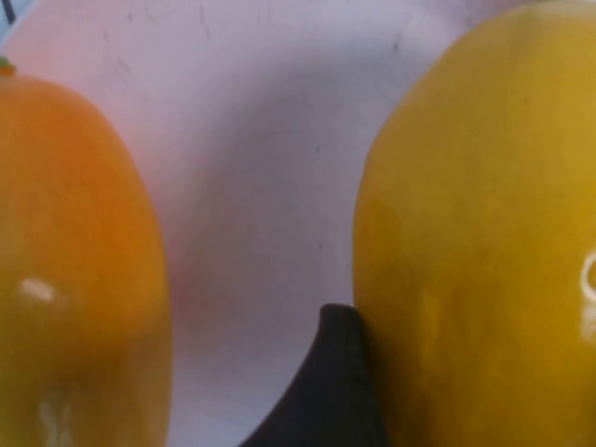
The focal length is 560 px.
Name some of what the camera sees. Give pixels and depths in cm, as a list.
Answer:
- deeper orange fruit (74, 270): 11.0 cm
- yellower fruit (475, 242): 8.2 cm

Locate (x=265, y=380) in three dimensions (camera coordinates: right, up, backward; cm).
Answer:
(-0.9, -4.6, -17.4)

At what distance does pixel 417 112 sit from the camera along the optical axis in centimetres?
9.3

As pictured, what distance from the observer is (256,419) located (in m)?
0.176

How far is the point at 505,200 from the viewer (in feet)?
0.263

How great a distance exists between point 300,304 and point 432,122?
0.092 meters

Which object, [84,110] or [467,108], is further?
[84,110]

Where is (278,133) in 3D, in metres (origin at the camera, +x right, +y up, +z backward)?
(-0.005, 0.029, -0.165)

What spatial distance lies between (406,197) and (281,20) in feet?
0.299

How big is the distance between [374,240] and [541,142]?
3.0cm

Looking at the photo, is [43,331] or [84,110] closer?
[43,331]

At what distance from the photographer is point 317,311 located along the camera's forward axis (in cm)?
16.9

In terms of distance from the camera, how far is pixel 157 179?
17.0 cm

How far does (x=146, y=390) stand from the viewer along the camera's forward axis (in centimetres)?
12.7

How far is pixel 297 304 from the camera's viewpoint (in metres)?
0.170

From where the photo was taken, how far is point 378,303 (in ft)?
0.313

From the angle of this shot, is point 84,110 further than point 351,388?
Yes

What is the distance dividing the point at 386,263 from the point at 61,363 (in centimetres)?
6.5
